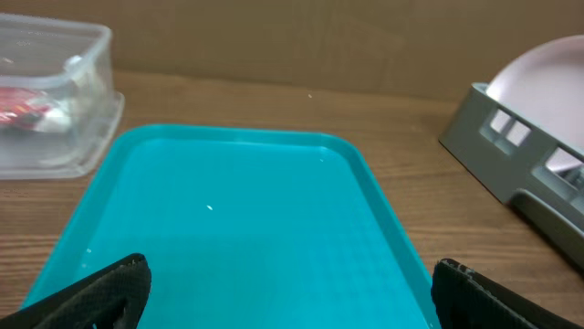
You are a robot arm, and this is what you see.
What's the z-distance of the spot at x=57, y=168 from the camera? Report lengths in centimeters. 29.7
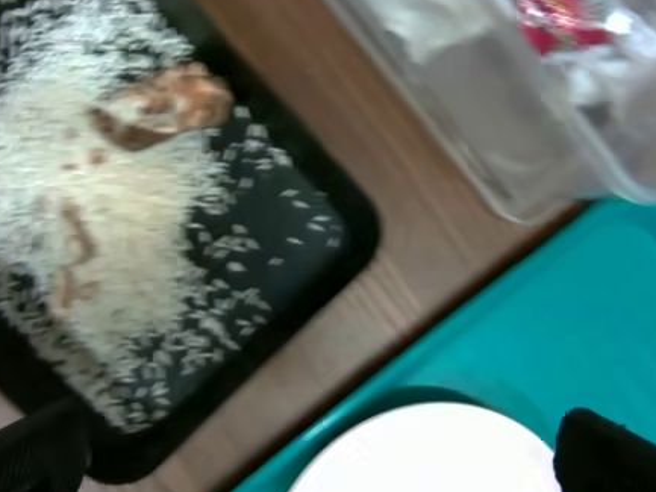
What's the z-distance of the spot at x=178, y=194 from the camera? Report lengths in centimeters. 26.6
